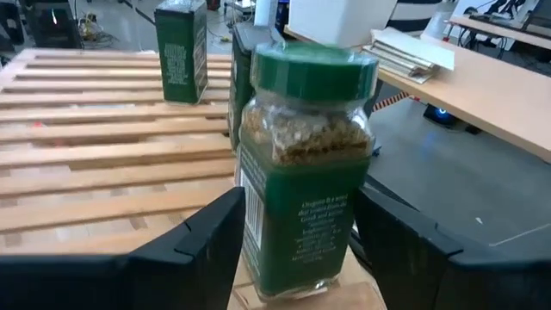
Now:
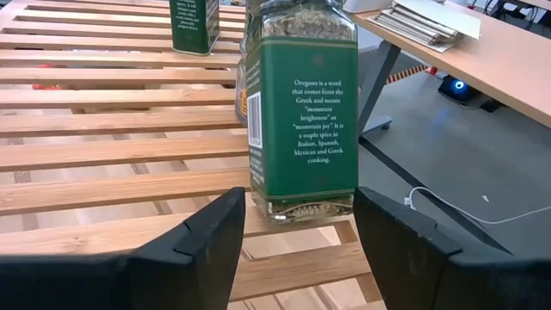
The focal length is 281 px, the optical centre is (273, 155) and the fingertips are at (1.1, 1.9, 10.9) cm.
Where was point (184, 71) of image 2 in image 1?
[175, 122]
